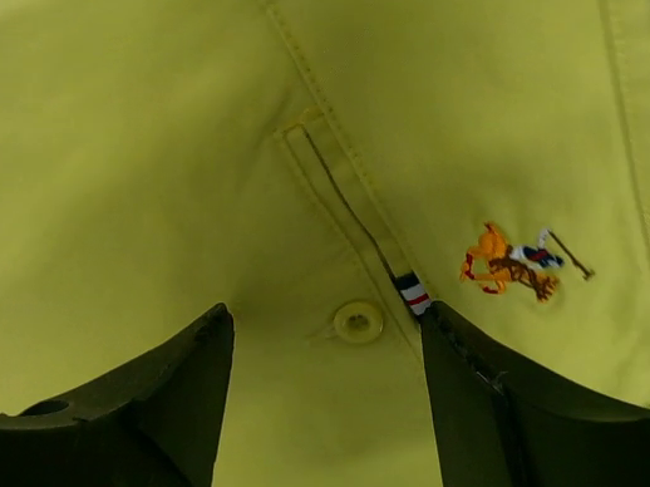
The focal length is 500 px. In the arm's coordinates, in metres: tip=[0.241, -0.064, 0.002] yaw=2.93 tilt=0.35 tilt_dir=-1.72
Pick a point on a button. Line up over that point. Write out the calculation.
Button: pixel (356, 321)
Where the gripper would land: (323, 308)
Offset right in the image ≈ 0.010 m
Offset up in the image ≈ -0.005 m
Image right, in the arm's axes = (cos(yaw), sin(yaw)) = (cos(2.93), sin(2.93)) = (-0.978, 0.210)
Image up, in the arm's axes = (-sin(yaw), cos(yaw)) = (-0.210, -0.978)
Move = offset right × image right + offset up × image up = 0.010 × (-0.978, 0.210) + (-0.005) × (-0.210, -0.978) = (-0.009, 0.007) m
Target = tip + move = (0.241, -0.064) + (-0.009, 0.007) = (0.232, -0.057) m
Length of the move = √((-0.009)² + 0.007²) = 0.011 m
Already lined up (within 0.02 m)? 0.011 < 0.02, so yes
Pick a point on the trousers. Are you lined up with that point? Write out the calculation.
Trousers: pixel (111, 121)
Where the gripper would land: (323, 308)
Offset right in the image ≈ -0.056 m
Offset up in the image ≈ 0.056 m
Image right, in the arm's axes = (cos(yaw), sin(yaw)) = (cos(2.93), sin(2.93)) = (-0.978, 0.210)
Image up, in the arm's axes = (-sin(yaw), cos(yaw)) = (-0.210, -0.978)
Move = offset right × image right + offset up × image up = -0.056 × (-0.978, 0.210) + 0.056 × (-0.210, -0.978) = (0.043, -0.067) m
Target = tip + move = (0.241, -0.064) + (0.043, -0.067) = (0.284, -0.131) m
Length of the move = √(0.043² + (-0.067)²) = 0.080 m
Lined up (within 0.02 m)? 0.080 ≥ 0.02, so no
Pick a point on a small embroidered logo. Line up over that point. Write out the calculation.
Small embroidered logo: pixel (512, 261)
Where the gripper would land: (323, 308)
Offset right in the image ≈ 0.057 m
Offset up in the image ≈ 0.013 m
Image right, in the arm's axes = (cos(yaw), sin(yaw)) = (cos(2.93), sin(2.93)) = (-0.978, 0.210)
Image up, in the arm's axes = (-sin(yaw), cos(yaw)) = (-0.210, -0.978)
Move = offset right × image right + offset up × image up = 0.057 × (-0.978, 0.210) + 0.013 × (-0.210, -0.978) = (-0.058, -0.001) m
Target = tip + move = (0.241, -0.064) + (-0.058, -0.001) = (0.183, -0.065) m
Length of the move = √((-0.058)² + (-0.001)²) = 0.058 m
Already lined up (within 0.02 m)? 0.058 ≥ 0.02, so no
